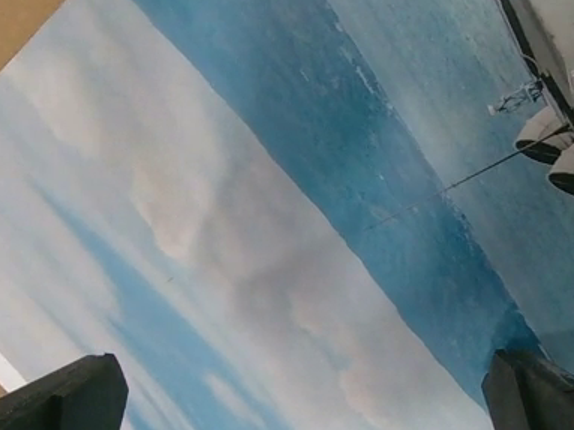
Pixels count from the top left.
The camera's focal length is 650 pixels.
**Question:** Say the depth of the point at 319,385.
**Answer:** Roughly 0.175 m.

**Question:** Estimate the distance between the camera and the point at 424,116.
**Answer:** Roughly 0.130 m.

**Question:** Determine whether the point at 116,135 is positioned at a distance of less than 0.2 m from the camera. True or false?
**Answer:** True.

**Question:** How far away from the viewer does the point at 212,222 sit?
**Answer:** Roughly 0.167 m.

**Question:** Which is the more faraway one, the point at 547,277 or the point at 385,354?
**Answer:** The point at 385,354.

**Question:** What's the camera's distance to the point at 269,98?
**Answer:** Roughly 0.144 m.

